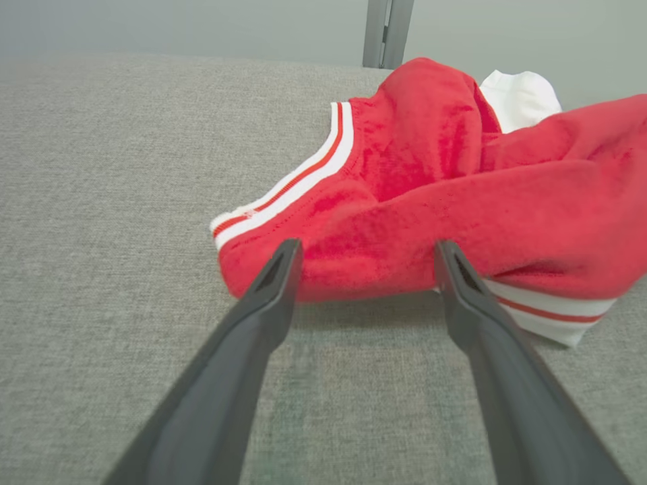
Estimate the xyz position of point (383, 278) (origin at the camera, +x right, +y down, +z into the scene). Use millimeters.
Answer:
(20, 12, 110)

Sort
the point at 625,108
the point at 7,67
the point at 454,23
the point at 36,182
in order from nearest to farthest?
the point at 625,108 < the point at 36,182 < the point at 7,67 < the point at 454,23

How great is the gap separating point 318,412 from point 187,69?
0.980 feet

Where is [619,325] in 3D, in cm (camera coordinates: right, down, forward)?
(13.4, 3.8, 13.4)

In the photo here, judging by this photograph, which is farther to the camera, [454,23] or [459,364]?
[454,23]

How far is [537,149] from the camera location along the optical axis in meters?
0.14

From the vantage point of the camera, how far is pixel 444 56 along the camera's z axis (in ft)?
1.91

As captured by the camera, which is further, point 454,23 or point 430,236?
point 454,23

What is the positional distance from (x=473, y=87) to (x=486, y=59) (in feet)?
1.70

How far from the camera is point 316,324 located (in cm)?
13.4

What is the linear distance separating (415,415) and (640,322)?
0.12m

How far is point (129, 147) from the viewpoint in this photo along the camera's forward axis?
0.20 metres

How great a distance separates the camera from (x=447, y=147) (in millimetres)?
160

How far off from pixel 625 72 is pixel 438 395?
0.86 m

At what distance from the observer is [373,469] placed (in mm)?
106

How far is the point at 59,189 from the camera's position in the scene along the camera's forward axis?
17.9 cm

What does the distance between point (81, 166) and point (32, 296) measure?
0.08 m

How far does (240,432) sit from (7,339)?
11.9 cm

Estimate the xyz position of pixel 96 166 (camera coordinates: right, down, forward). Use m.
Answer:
(-0.126, -0.042, 0.191)

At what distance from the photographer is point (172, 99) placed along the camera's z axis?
24.6 cm

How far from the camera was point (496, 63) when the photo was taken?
58.9 centimetres

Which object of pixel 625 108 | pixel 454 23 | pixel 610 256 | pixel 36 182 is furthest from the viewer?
pixel 454 23

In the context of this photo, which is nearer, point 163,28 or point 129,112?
point 129,112
